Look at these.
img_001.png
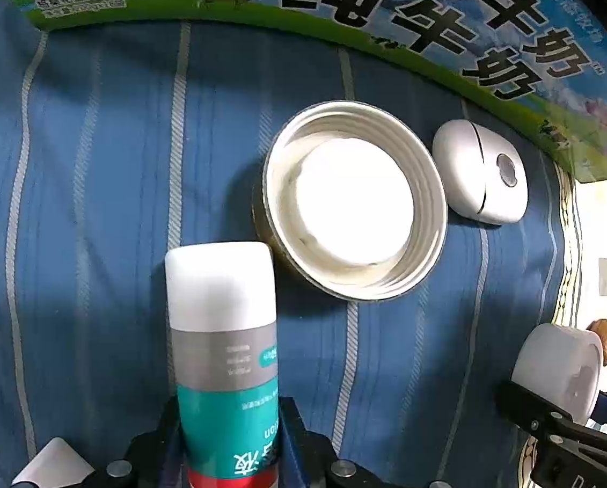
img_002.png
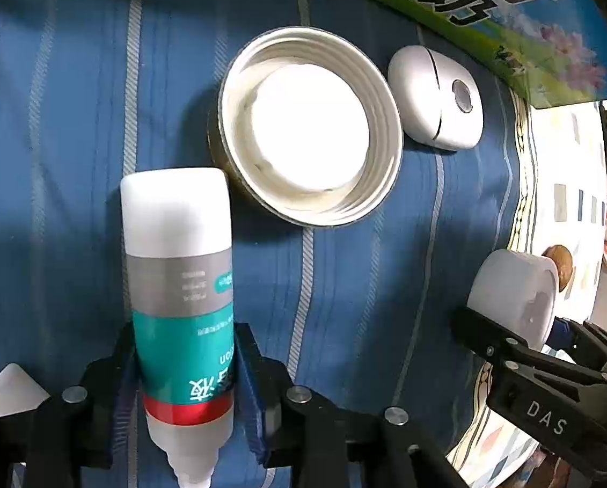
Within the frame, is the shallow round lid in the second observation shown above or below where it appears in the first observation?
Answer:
above
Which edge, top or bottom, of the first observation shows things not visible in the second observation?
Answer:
top
